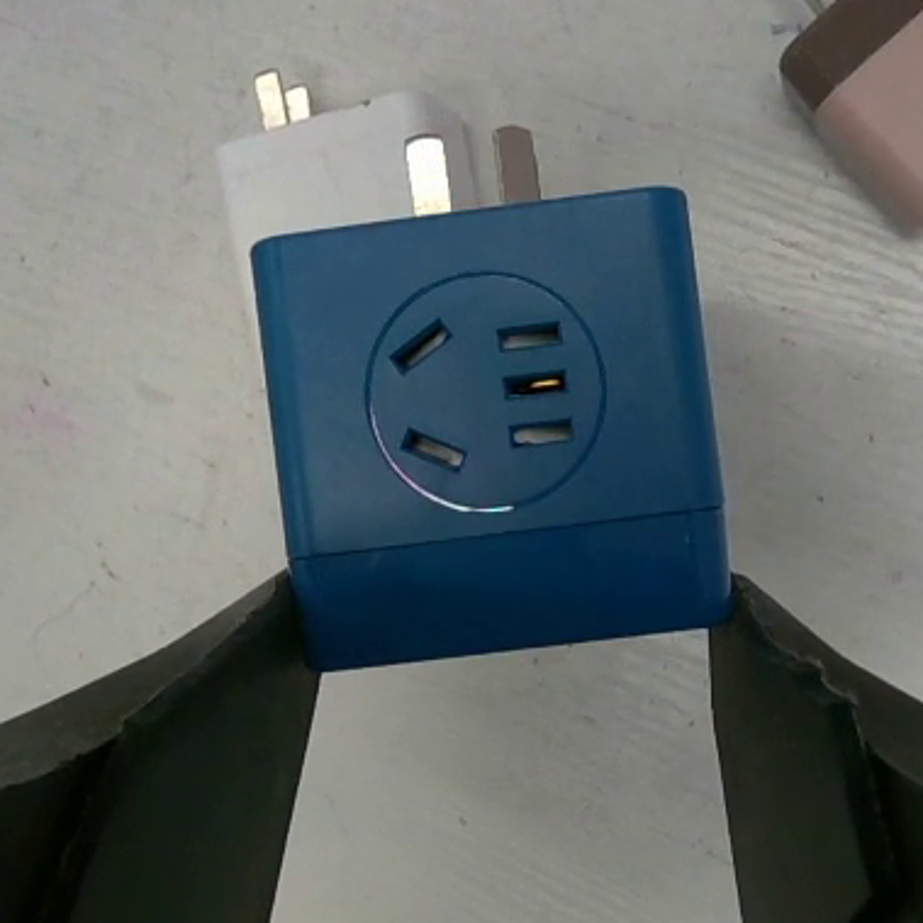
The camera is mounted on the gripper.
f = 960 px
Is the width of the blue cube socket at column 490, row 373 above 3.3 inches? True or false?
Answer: False
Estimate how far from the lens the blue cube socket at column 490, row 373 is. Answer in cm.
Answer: Approximately 12.4 centimeters
